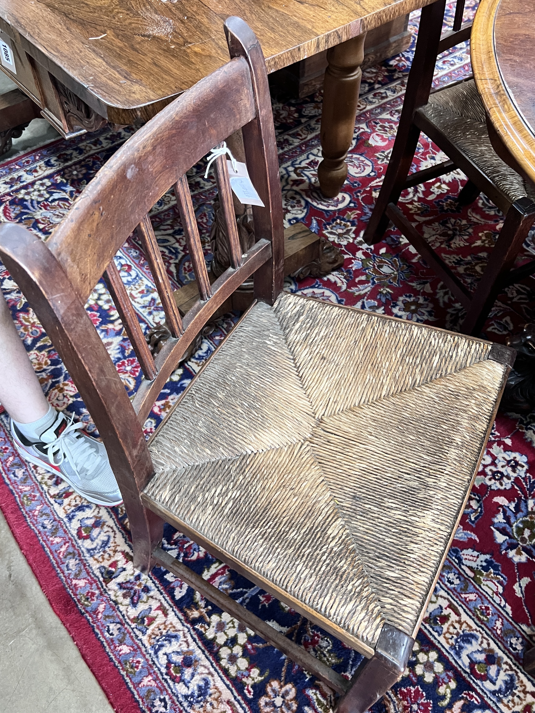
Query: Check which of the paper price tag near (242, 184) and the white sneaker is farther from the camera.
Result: The white sneaker is the more distant one.
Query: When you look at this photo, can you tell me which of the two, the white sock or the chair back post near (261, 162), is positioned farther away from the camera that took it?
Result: The white sock is farther.
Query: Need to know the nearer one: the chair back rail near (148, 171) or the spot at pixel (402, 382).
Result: The chair back rail near (148, 171) is in front.
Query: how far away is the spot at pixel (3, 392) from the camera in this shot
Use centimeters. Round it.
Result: Its depth is about 137 centimetres.
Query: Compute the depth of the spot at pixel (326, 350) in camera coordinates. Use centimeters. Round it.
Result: The depth is 121 centimetres.
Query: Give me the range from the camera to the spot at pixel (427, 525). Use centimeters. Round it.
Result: Depth: 104 centimetres.
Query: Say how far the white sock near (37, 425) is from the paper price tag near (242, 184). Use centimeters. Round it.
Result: That's roughly 63 centimetres.
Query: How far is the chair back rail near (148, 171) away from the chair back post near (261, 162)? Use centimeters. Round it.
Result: roughly 22 centimetres
